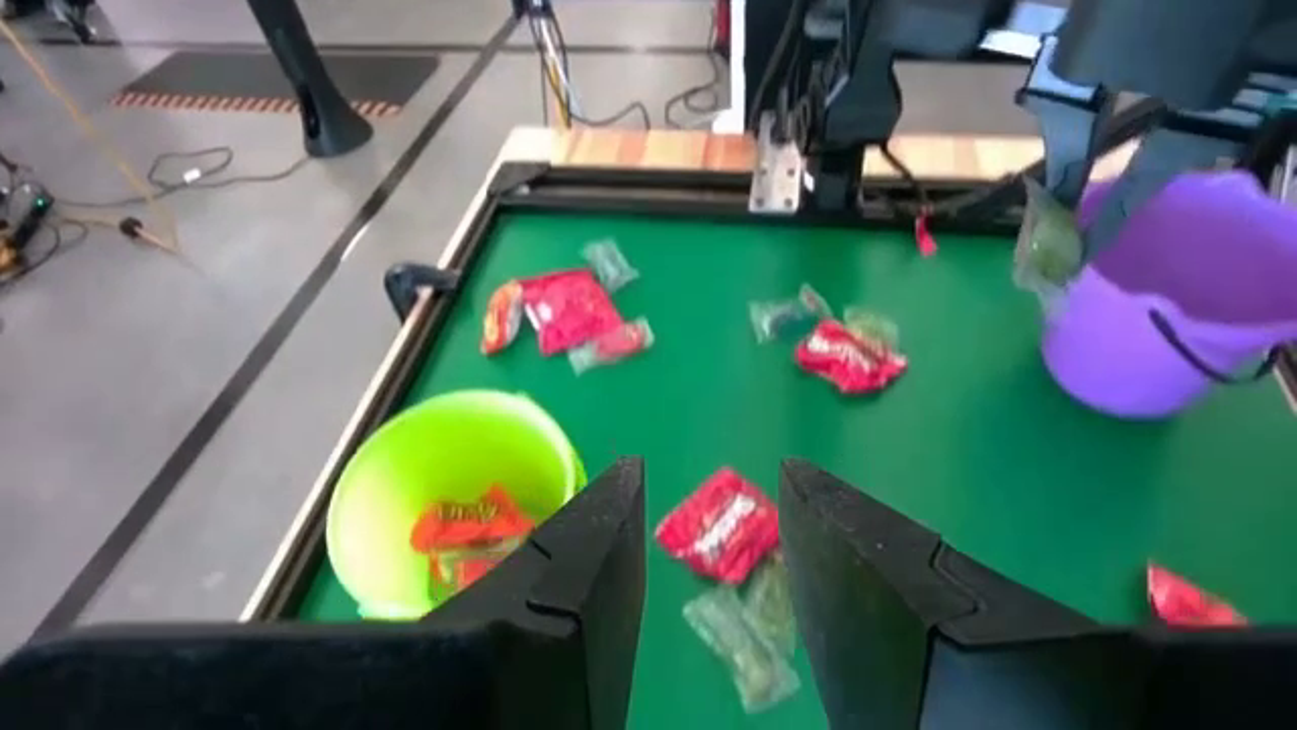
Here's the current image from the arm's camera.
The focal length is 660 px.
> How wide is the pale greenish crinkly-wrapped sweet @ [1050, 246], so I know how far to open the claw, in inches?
1
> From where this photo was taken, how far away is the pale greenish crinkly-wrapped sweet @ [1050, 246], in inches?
10
